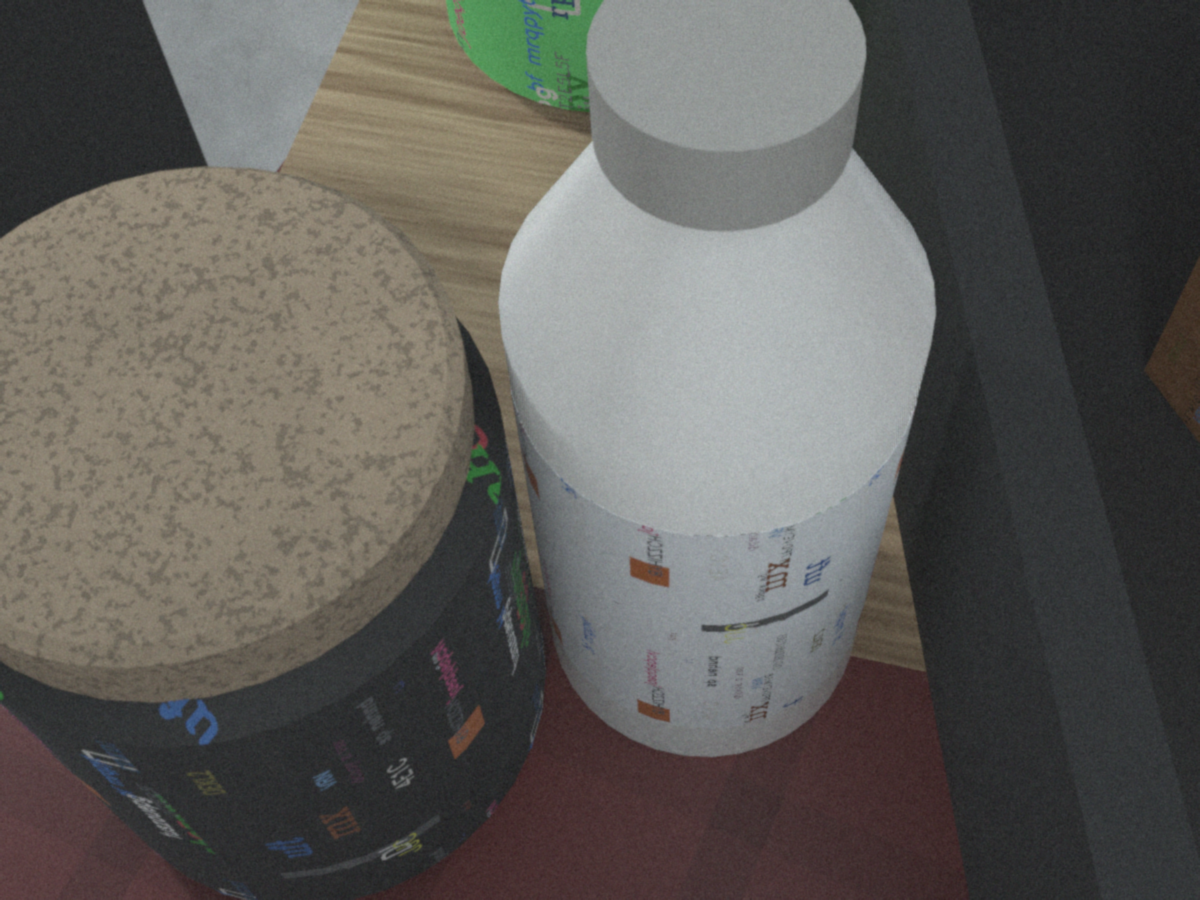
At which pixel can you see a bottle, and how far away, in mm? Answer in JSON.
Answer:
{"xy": [714, 370], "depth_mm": 180}

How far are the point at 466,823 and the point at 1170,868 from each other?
0.382ft

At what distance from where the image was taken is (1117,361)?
31.1 cm

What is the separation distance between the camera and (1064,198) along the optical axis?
1.091ft

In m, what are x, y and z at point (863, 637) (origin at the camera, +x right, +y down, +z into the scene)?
(0.049, 0.035, 0.285)

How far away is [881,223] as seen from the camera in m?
0.186

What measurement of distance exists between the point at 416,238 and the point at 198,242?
135 millimetres

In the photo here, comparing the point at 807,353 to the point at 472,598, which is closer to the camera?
the point at 807,353

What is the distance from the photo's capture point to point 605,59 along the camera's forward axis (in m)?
0.163

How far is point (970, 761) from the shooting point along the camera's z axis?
251 mm

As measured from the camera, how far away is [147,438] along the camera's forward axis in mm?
189

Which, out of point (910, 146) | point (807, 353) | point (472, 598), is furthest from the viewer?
point (910, 146)

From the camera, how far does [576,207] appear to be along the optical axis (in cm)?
18.4

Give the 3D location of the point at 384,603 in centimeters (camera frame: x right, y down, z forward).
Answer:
(-2.7, 1.9, 19.0)

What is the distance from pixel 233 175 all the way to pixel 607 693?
0.359 feet

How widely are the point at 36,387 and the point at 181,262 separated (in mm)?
25

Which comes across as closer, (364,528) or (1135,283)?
(364,528)

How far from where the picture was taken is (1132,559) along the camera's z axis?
0.288 metres
